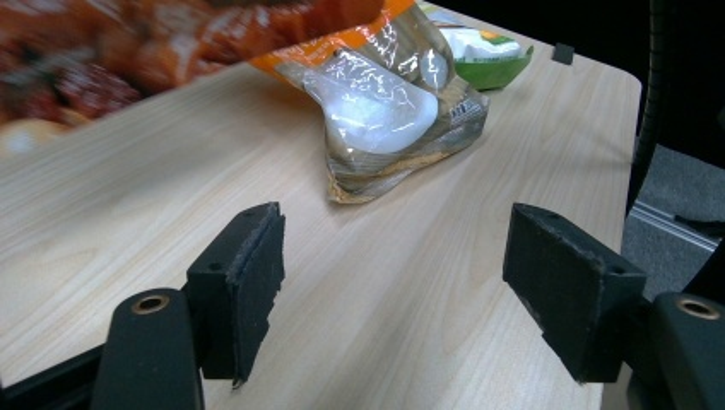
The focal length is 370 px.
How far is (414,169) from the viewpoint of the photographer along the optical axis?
0.24 m

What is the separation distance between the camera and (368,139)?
0.22 metres

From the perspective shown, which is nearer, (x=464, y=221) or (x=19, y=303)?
(x=19, y=303)

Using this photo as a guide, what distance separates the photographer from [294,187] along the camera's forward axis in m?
0.23

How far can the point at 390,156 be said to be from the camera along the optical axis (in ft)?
0.75

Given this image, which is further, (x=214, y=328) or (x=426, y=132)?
(x=426, y=132)

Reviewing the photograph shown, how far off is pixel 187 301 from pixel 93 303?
0.14 metres

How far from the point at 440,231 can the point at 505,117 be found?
146mm

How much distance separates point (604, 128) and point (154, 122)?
355mm

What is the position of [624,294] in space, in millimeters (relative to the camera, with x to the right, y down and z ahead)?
(49, 17, 69)

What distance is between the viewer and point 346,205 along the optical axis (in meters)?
0.22

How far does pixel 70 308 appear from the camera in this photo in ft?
0.54

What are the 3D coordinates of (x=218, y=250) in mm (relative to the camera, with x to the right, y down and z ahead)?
(-30, 9, 78)

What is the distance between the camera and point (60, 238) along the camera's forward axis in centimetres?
18.6

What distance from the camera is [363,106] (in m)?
0.23

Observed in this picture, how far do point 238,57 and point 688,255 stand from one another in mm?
1373

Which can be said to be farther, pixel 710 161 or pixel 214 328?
pixel 710 161

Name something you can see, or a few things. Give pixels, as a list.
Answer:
- clear packet (385,110)
